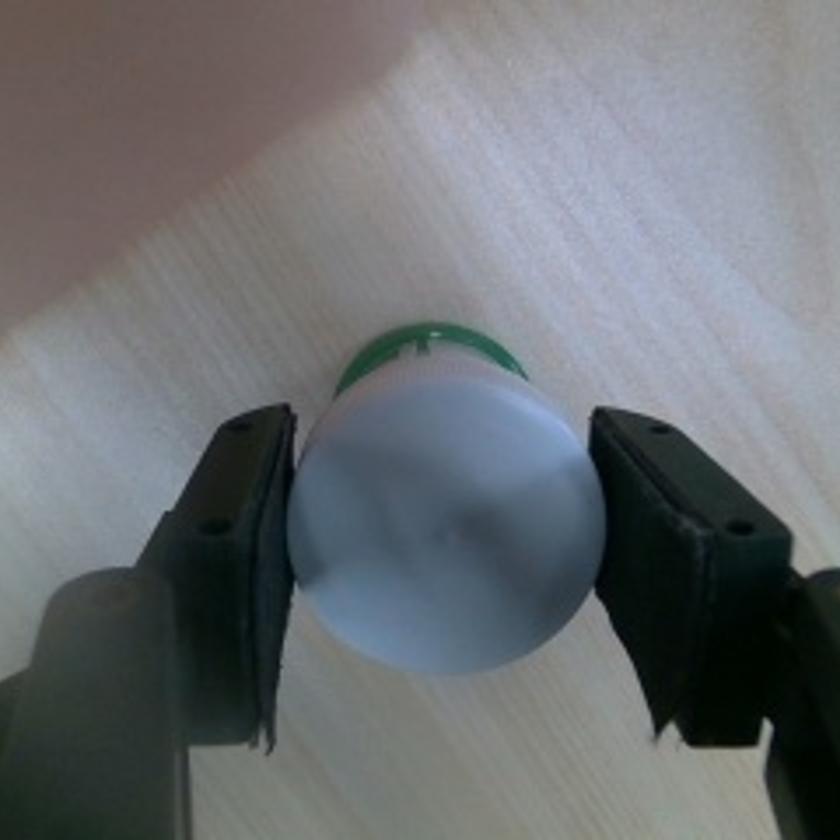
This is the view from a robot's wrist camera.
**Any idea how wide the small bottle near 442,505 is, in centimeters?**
about 3.6 centimeters

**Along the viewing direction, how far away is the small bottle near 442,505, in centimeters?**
about 8.6 centimeters

